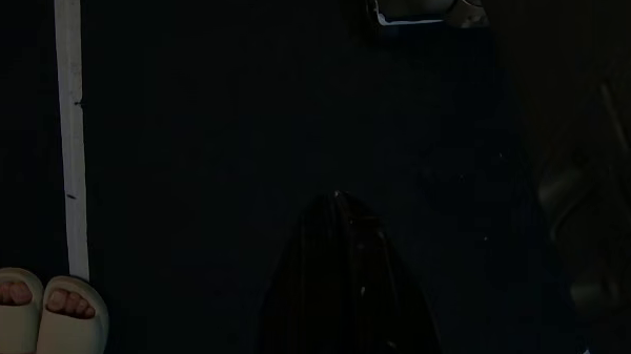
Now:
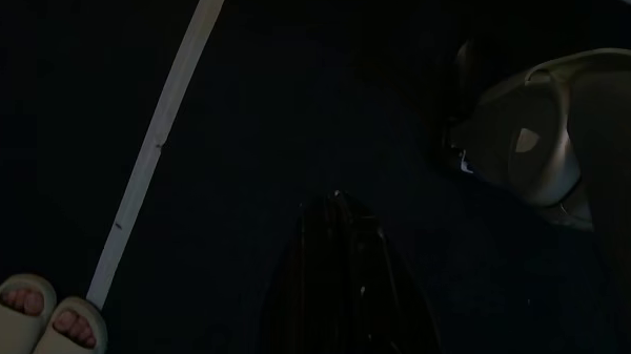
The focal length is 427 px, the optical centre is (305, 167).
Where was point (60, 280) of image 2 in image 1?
[36, 264]
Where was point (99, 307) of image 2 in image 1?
[85, 278]
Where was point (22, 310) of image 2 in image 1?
[12, 302]
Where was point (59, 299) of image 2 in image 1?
[44, 283]
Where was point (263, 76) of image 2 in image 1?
out of view
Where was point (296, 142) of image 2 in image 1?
[215, 56]
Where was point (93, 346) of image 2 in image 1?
[93, 315]
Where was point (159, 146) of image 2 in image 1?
[77, 103]
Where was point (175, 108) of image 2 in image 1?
[77, 58]
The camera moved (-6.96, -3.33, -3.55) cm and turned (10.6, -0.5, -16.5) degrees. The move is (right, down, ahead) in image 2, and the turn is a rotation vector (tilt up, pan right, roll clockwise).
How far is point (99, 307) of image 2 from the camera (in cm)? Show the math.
In image 1: (85, 278)
Lens distortion: small
With the camera's turn undone = (85, 278) rotated by (-10.6, 0.5, 16.5) degrees = (43, 293)
Shift in x = 43 - 99 = -56 px
Pixels from centre = 43 - 305 = -262 px
Depth = (focal length · move right - pixels from centre · move ahead) / shift = (427 · (-6.96) - (-262) · (-3.55)) / (-56) = (-2971.92 - 930.1) / (-56) = -3902.02 / (-56) = 69.7 cm
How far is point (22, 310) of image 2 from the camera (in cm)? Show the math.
In image 1: (12, 302)
Lens distortion: small
With the camera's turn undone = (12, 302) rotated by (-10.6, 0.5, 16.5) degrees = (-39, 296)
Shift in x = -39 - 22 = -61 px
Pixels from centre = -39 - 305 = -344 px
Depth = (focal length · move right - pixels from centre · move ahead) / shift = (427 · (-6.96) - (-344) · (-3.55)) / (-61) = (-2971.92 - 1221.2) / (-61) = -4193.12 / (-61) = 68.7 cm
